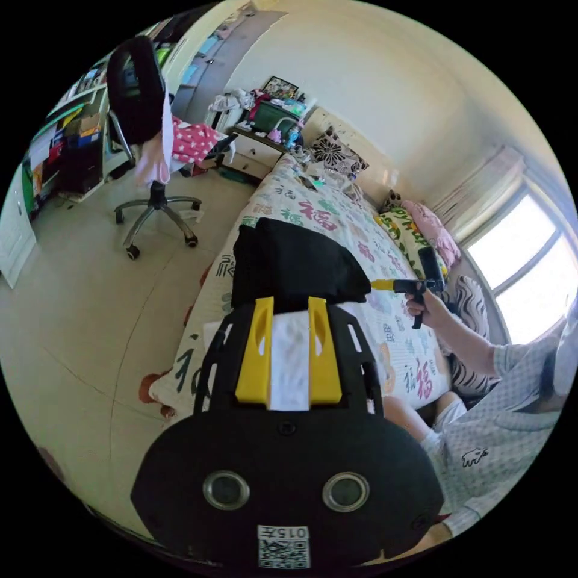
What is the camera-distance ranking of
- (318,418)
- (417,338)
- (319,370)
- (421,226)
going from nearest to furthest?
1. (318,418)
2. (319,370)
3. (417,338)
4. (421,226)

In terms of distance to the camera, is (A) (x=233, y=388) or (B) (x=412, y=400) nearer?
(A) (x=233, y=388)

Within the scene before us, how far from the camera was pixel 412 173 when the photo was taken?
4.921 feet

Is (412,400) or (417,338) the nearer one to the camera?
(412,400)

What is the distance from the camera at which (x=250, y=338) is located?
86 mm

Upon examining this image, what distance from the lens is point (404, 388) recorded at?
17.43 inches

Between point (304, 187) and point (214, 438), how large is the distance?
1.070 metres

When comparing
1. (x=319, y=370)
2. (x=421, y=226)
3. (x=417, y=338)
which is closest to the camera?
(x=319, y=370)

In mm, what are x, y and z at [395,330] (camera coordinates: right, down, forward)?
(395, 139, 563)

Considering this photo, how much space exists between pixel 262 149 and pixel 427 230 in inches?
67.16

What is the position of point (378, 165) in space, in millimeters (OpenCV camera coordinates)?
(1030, -1529, 1505)

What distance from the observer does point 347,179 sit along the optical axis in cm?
133.6

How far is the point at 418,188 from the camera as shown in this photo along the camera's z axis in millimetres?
1619

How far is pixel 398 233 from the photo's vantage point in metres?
1.351

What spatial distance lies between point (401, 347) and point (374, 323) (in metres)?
0.169

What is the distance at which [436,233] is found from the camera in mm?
1151

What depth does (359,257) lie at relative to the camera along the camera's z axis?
2.295 ft

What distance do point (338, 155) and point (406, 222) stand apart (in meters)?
0.966

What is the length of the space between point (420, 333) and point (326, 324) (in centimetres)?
86.9

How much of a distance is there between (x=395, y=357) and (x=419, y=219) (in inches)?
62.74

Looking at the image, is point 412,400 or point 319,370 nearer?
point 319,370

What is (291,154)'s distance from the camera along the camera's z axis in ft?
4.001

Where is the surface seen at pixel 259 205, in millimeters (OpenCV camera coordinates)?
(-111, -308, 538)
